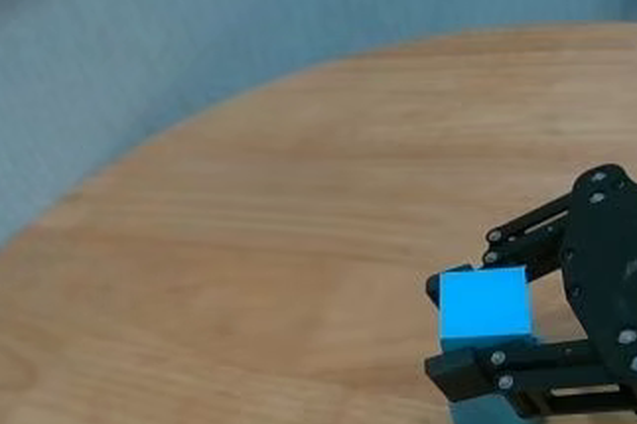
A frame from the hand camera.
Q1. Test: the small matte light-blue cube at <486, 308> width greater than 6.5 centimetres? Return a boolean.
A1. False

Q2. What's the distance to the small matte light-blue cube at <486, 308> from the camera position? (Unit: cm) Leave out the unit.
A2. 26.2

